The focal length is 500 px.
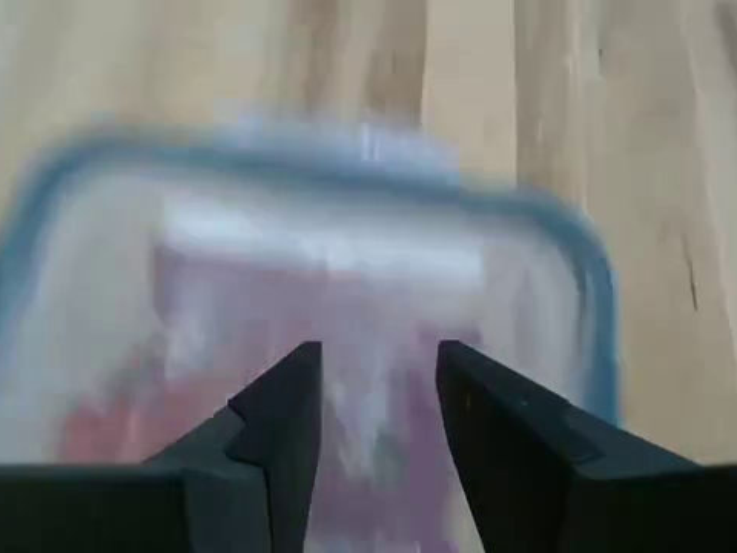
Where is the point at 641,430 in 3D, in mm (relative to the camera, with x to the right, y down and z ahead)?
(103, 58, 192)

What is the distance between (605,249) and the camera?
21.8 cm

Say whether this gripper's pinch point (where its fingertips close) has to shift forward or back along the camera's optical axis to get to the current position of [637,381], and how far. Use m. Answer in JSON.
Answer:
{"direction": "forward", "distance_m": 0.089}

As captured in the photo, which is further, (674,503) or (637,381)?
(637,381)

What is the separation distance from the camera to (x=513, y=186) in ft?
0.749

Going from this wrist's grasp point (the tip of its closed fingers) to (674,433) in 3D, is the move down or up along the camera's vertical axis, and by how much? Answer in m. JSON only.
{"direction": "down", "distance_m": 0.039}

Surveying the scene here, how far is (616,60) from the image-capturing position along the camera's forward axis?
0.839ft

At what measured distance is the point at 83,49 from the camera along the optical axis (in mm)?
253

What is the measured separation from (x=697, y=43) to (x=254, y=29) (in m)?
0.227

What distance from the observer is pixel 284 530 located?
0.218 ft

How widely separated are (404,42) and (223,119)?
0.101 m

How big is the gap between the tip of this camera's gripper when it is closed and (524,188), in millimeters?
148

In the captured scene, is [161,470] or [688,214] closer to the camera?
[161,470]

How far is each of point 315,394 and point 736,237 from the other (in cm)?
21.9

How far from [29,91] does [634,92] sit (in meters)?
0.303

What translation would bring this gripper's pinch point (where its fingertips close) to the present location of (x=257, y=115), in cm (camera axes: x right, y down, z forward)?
(-5.8, -9.8, 13.0)

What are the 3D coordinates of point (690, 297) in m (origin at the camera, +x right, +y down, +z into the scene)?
(0.132, 0.009, 0.211)

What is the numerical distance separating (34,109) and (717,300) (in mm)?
327

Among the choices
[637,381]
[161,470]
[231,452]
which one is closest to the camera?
[161,470]

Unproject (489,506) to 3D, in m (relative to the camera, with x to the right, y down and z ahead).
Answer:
(0.019, 0.037, 0.081)

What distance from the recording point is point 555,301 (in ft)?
0.650

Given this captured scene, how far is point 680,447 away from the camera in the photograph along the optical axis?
190mm

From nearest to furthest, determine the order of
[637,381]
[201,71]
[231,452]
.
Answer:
[231,452] → [637,381] → [201,71]

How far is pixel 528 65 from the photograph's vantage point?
25.4 centimetres

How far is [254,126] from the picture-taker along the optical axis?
0.779 feet

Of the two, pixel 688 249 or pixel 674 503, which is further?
pixel 688 249

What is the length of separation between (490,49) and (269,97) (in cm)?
11.5
